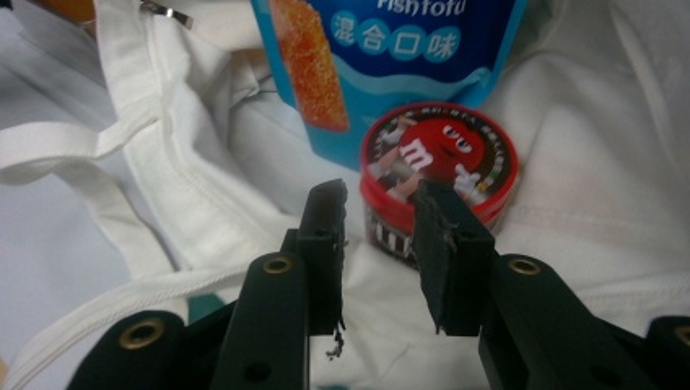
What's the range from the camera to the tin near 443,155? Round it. about 14 centimeters
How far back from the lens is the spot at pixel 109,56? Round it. about 21 centimeters
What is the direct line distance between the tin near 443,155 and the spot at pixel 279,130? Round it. about 16 centimeters
